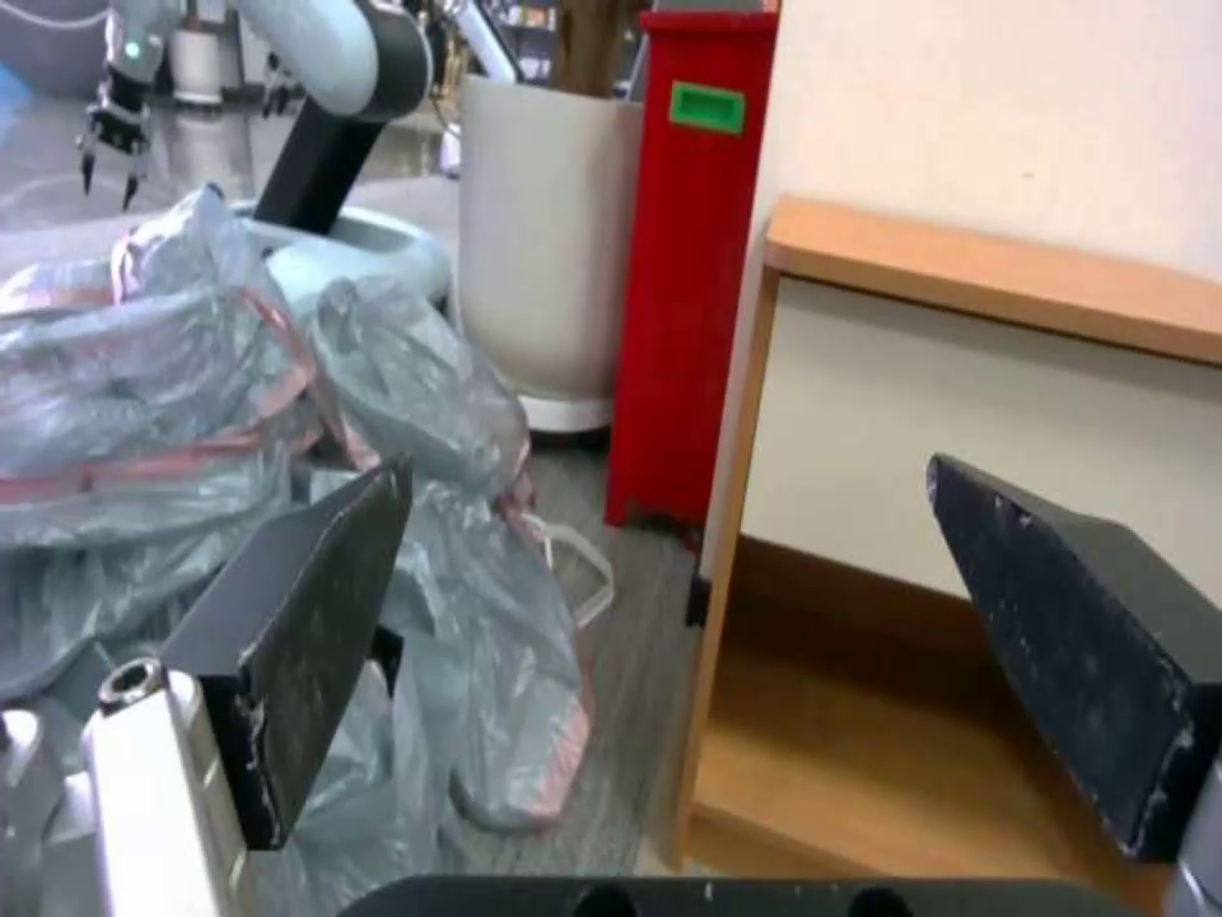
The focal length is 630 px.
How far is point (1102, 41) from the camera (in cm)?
58.5
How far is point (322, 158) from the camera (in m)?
1.200
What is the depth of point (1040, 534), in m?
0.092
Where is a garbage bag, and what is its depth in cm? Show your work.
Pixel: (418, 392)
Opposite edges: (366, 442), (465, 340)
Size in the image = √((465 − 366)² + (442 − 340)²) = 142 px
True size ≈ 18.2 cm
Distance = focal length × true size / size in the image = 630 × 18.2 / 142 = 80.7 cm
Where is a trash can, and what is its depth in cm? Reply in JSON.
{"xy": [710, 59], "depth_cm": 83.0}
